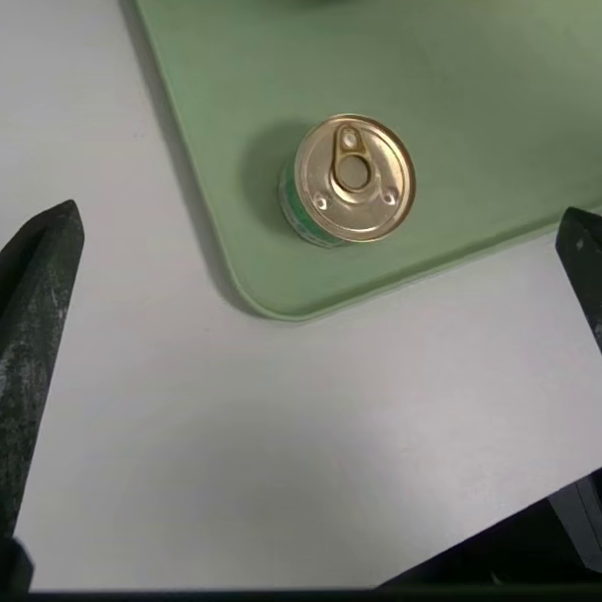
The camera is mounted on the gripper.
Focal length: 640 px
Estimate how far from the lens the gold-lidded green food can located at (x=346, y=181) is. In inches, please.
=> 12.6 in
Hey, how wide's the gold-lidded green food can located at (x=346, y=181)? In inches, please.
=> 2.7 in
